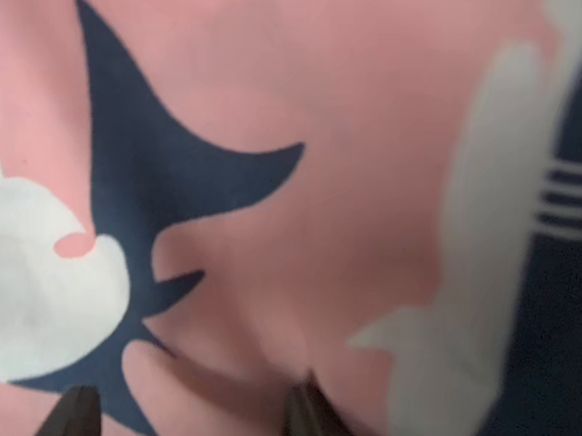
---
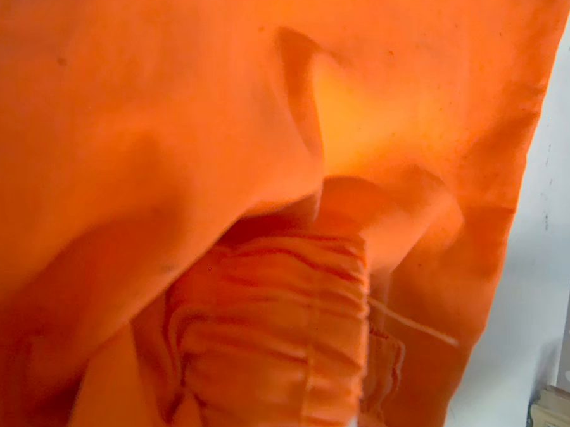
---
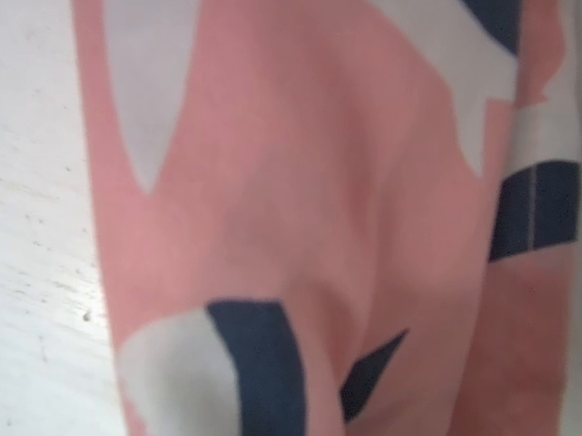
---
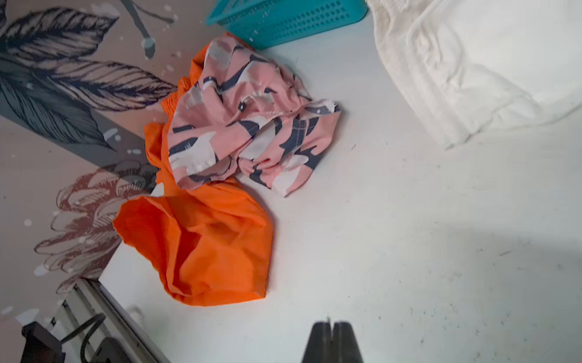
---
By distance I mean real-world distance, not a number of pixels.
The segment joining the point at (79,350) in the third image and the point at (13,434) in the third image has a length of 3.8 centimetres.
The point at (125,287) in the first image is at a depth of 10.8 centimetres.
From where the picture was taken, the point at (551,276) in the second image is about 54.0 centimetres away.
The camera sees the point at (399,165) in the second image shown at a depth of 17.8 centimetres.
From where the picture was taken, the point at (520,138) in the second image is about 25.8 centimetres away.
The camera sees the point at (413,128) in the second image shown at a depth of 18.4 centimetres.
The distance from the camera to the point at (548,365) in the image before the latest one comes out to 10.8 centimetres.
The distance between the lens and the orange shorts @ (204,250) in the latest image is 35.0 centimetres.
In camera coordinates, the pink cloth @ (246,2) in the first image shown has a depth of 8.2 centimetres.
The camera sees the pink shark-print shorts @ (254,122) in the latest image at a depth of 39.2 centimetres.
